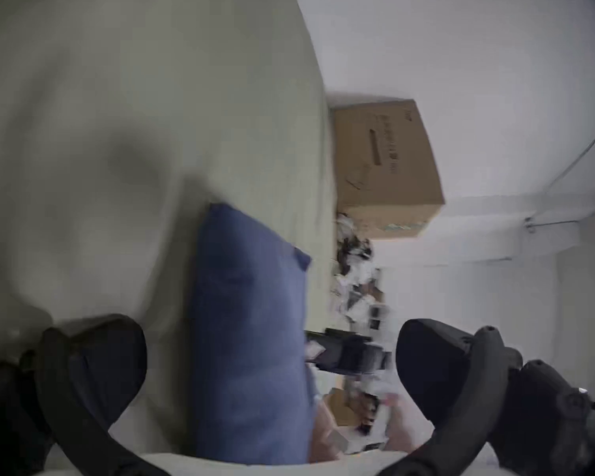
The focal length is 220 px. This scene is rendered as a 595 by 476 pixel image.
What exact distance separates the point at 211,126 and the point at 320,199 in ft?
1.447

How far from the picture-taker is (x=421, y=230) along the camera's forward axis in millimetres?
1138

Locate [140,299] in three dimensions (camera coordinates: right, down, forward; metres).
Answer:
(-0.067, 0.029, 0.079)

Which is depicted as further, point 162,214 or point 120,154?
point 162,214

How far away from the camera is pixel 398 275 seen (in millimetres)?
3382

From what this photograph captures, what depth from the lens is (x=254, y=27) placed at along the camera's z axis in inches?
6.82

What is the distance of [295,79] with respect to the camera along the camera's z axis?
1.129ft

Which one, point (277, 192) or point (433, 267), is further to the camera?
point (433, 267)

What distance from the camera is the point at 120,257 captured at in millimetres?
70

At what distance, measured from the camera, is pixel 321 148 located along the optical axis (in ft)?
1.931

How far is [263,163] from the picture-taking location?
20.6cm

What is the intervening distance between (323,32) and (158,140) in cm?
96.2

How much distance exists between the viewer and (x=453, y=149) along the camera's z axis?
4.207 feet

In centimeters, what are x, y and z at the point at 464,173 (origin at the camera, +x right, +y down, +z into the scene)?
(144.1, -50.5, 153.9)

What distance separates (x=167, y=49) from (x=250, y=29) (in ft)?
0.498

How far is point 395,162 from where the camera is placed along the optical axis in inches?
35.74

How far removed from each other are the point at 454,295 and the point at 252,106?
4008mm

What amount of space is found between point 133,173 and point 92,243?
34mm

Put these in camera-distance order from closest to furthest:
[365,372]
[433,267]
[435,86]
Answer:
[365,372]
[435,86]
[433,267]

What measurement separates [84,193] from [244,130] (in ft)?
0.454

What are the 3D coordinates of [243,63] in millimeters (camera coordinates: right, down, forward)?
(-45, -157, 157)

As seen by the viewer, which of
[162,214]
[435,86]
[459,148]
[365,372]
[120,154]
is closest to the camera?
[120,154]

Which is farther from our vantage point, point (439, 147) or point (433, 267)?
point (433, 267)
